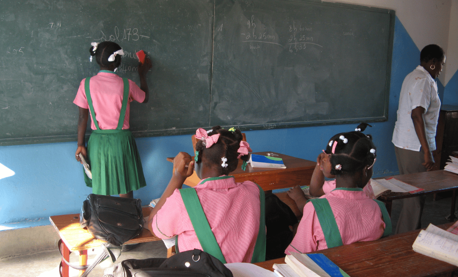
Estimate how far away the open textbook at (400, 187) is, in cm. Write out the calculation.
Edges: (374, 195), (423, 189)
True span: about 30.7 cm
Apparent span = sqrt((423 - 374)^2 + (195 - 189)^2) = 49 px
Focal length: about 370 px
Depth = focal length * true span / apparent span = 370 * 30.7 / 49 = 231.8 cm
